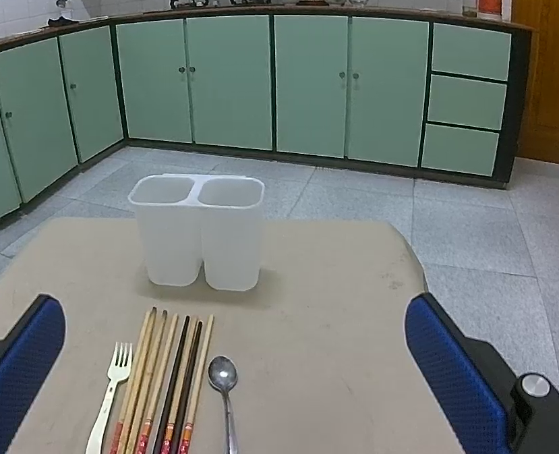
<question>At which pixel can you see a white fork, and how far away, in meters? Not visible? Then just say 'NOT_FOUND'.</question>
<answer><108, 408>, 0.342m</answer>
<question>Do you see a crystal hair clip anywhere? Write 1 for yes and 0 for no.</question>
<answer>0</answer>
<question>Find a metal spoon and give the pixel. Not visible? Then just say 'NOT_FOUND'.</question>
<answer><226, 418></answer>
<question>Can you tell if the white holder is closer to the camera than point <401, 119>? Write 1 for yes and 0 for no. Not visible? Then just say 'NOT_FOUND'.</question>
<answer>1.</answer>
